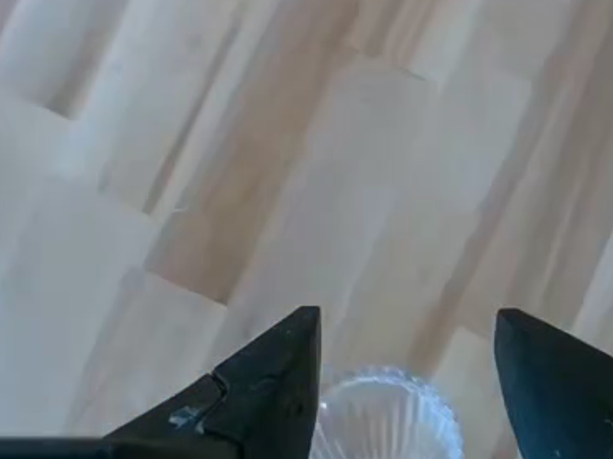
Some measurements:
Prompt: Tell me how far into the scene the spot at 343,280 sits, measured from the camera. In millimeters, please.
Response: Its depth is about 218 millimeters.

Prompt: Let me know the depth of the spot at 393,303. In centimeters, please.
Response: Around 21.5 centimeters.

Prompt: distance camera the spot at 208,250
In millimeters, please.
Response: 225 millimeters or so.

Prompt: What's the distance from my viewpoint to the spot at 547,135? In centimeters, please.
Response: 21.4 centimeters or so.

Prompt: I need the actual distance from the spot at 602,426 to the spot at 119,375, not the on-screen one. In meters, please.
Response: Somewhere around 0.200 meters.

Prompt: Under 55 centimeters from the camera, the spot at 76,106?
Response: yes

